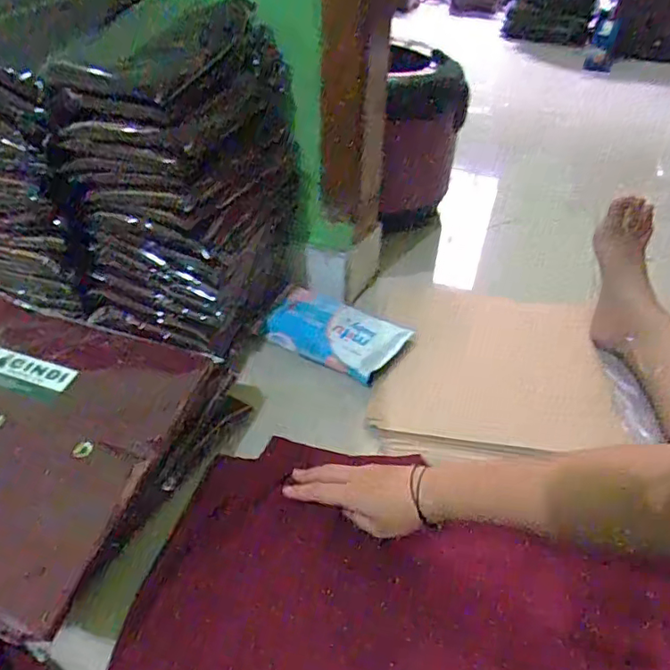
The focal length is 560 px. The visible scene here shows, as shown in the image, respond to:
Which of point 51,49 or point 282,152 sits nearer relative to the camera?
point 51,49

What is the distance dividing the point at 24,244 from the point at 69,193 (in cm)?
11.1

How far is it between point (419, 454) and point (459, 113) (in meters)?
0.507

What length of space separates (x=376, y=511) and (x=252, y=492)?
14.2 cm

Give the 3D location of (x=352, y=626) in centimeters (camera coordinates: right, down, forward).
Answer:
(1.5, 24.4, 46.9)

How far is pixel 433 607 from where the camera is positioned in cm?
47.0

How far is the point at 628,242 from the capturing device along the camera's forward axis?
70.9cm

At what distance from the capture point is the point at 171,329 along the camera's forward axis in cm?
65.0

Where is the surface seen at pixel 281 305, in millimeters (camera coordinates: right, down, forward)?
(-68, -37, 705)

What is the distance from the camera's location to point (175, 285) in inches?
24.62

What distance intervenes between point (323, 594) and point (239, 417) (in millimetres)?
193

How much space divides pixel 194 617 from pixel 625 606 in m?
0.354

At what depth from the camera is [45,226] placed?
65.6 cm

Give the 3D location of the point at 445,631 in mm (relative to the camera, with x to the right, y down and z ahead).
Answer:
(91, 244, 462)

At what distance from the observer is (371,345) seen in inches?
26.37

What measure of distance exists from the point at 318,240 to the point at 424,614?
465mm

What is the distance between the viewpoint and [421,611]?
47.1cm

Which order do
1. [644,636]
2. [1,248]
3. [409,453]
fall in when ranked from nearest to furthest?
[644,636], [409,453], [1,248]

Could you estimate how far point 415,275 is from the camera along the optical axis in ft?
2.804

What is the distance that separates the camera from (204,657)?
0.458 m

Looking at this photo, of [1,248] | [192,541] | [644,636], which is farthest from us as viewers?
[1,248]

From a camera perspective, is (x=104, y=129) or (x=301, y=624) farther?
(x=104, y=129)

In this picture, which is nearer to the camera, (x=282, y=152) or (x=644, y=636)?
(x=644, y=636)
